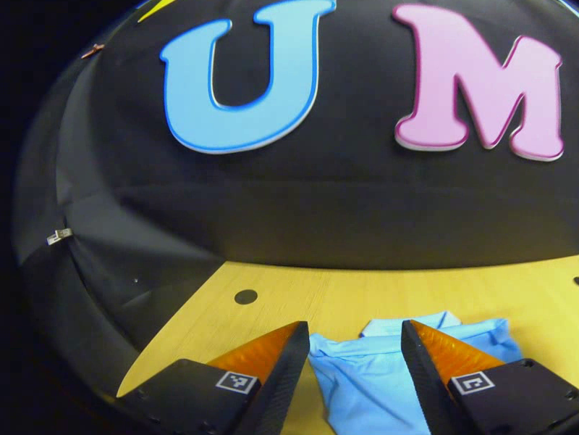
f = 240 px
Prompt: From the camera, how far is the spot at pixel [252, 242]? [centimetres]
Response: ~53.4 centimetres

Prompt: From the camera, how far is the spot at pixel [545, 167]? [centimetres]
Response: ~21.6 centimetres

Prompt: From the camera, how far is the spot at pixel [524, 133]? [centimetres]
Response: ~20.8 centimetres

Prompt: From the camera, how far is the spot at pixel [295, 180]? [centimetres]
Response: ~39.7 centimetres

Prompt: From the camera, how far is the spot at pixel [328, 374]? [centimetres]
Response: ~26.6 centimetres

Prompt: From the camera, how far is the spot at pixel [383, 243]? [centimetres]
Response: ~43.3 centimetres

